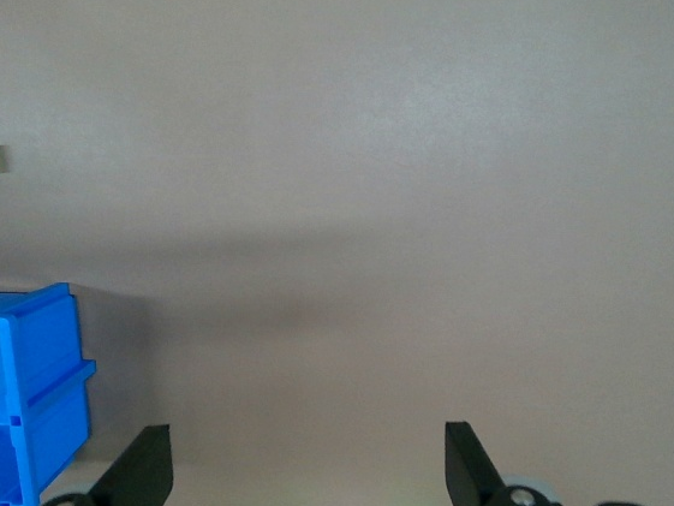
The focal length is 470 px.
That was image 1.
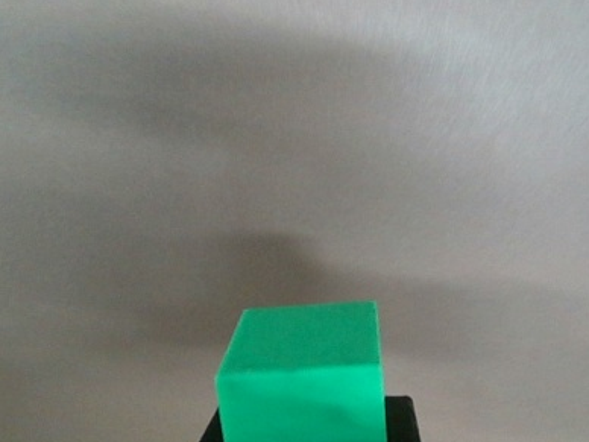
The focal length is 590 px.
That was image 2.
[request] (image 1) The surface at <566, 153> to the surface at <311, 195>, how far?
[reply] Approximately 32.0 centimetres.
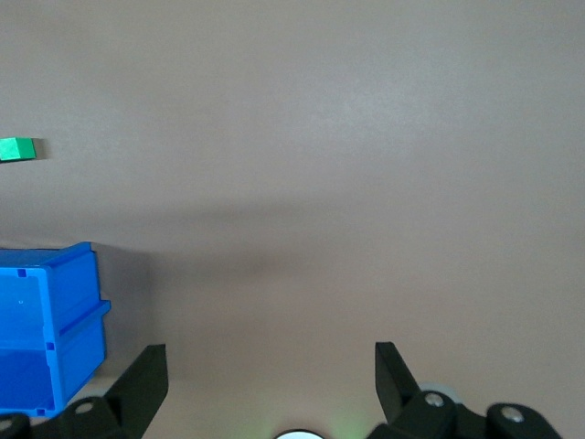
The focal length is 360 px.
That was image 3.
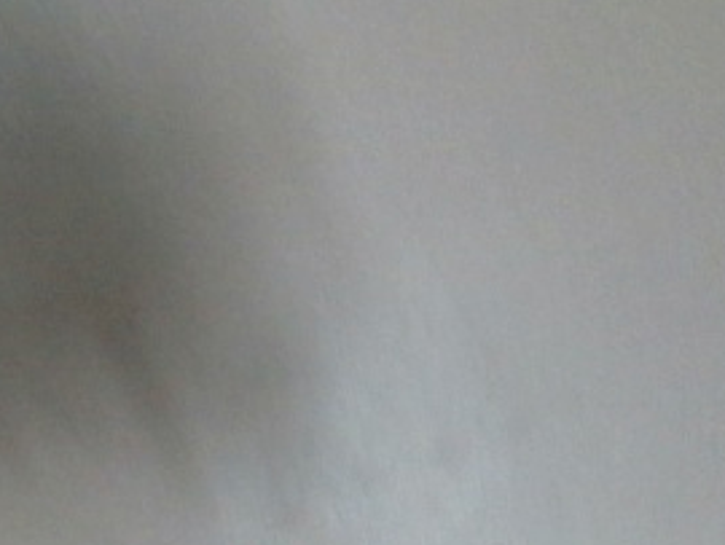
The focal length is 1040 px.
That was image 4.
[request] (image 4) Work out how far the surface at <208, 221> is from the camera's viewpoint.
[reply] Approximately 27.1 centimetres.
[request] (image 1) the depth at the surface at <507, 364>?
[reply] Approximately 62.7 centimetres.
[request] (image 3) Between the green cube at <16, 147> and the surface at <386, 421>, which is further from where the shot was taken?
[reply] The surface at <386, 421>.
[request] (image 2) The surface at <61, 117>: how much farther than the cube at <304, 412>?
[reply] Approximately 9.0 centimetres.
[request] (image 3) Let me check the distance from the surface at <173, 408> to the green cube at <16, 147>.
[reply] Approximately 56.2 centimetres.
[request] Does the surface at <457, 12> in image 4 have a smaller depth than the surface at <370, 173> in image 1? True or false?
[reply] True.
